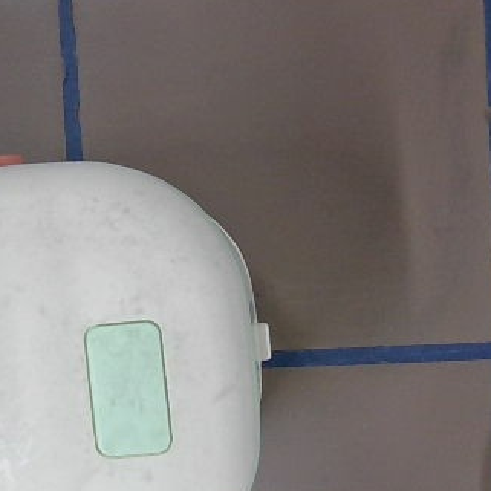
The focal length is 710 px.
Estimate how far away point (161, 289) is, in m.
0.238
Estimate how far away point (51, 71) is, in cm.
43.2
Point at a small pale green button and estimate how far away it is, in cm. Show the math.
Location: (124, 354)
Endpoints: (121, 323), (135, 455)
Span in pixels = √((135 - 121)² + (455 - 323)²) = 133 px
Actual span ≈ 4.5 cm
Distance = focal length × actual span / span in pixels = 710 × 4.5 / 133 = 24.0 cm
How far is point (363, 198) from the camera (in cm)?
41.0
